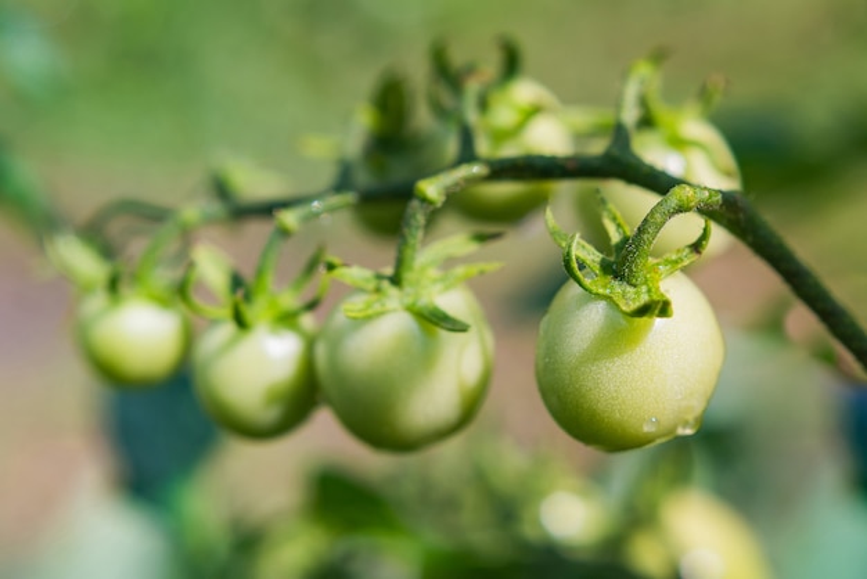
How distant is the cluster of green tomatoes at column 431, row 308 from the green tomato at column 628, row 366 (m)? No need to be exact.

Around 0.03m.

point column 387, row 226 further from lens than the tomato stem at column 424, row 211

Yes.

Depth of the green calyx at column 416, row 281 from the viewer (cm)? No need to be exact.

Around 26cm.

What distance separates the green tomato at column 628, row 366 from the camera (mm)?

Around 237mm.

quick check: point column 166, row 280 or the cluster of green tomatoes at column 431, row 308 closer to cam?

The cluster of green tomatoes at column 431, row 308.

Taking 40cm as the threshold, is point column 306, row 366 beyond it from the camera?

No.

